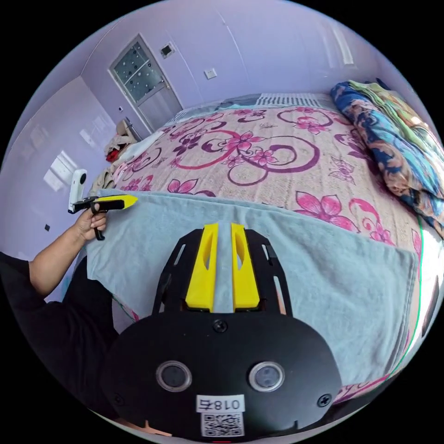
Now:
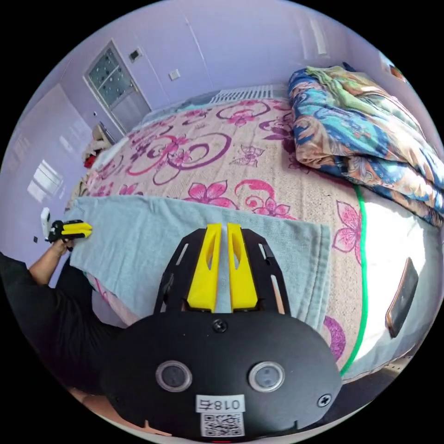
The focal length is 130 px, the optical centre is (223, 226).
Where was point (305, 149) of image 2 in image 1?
[397, 178]
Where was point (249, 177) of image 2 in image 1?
[355, 195]
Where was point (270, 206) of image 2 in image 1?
[380, 231]
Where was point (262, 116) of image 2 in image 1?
[331, 128]
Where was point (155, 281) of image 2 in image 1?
hidden
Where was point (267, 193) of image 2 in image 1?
[374, 216]
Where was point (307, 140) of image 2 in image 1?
[398, 170]
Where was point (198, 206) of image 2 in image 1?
[329, 225]
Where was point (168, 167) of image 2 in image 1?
[247, 164]
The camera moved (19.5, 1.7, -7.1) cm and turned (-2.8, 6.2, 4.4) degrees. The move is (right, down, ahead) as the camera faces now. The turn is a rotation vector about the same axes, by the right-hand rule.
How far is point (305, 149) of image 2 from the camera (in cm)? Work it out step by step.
Same point in image 1: (397, 178)
Lens distortion: too large to triangulate
Depth by eye ≈ 20.6 cm
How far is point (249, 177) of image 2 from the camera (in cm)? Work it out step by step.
Same point in image 1: (355, 195)
Lens distortion: too large to triangulate
Depth by eye ≈ 28.3 cm
